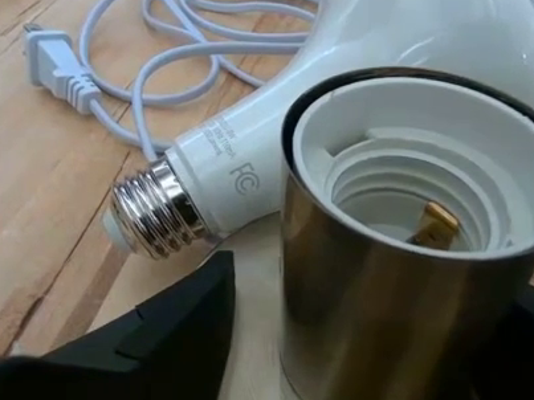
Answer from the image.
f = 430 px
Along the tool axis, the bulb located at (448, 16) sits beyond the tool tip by 28 mm.
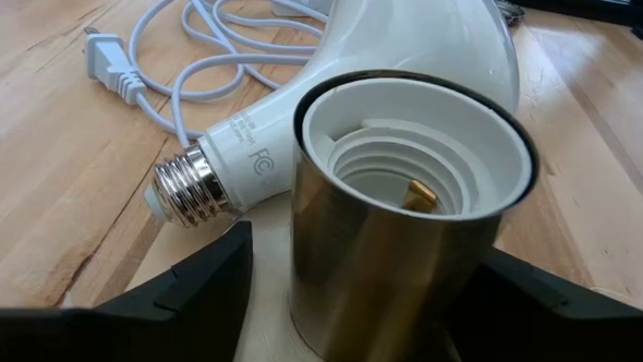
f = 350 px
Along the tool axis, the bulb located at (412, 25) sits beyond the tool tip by 30 mm.
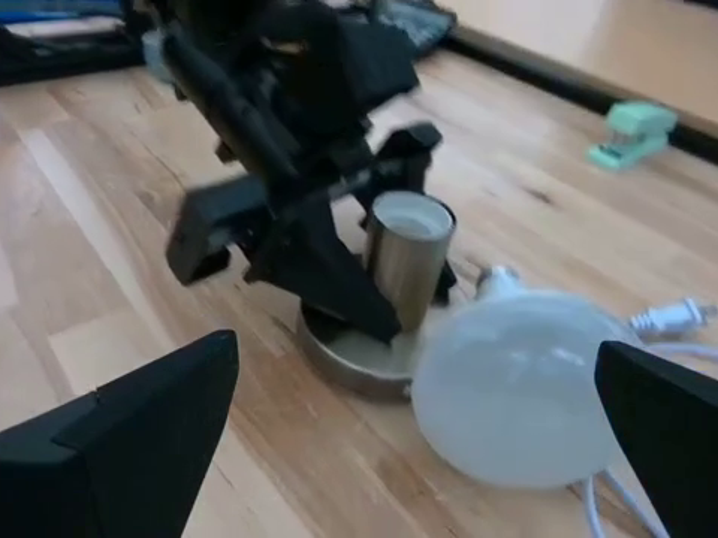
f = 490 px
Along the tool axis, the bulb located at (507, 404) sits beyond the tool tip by 67 mm.
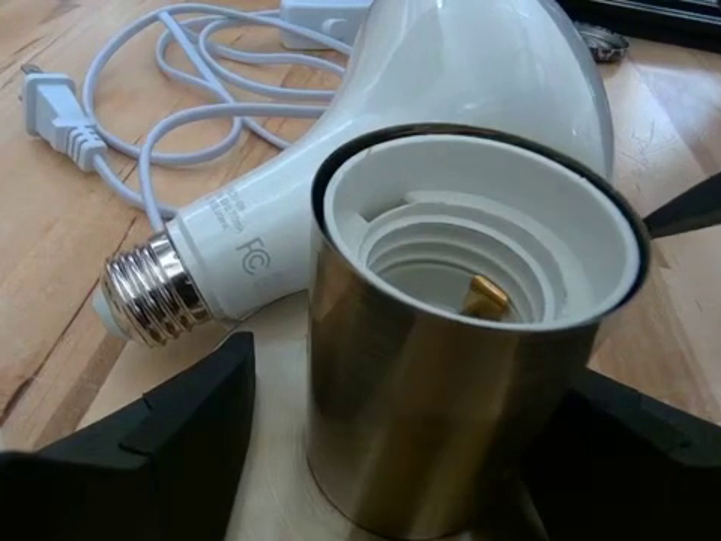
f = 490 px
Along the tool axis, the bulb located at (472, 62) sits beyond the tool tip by 32 mm.
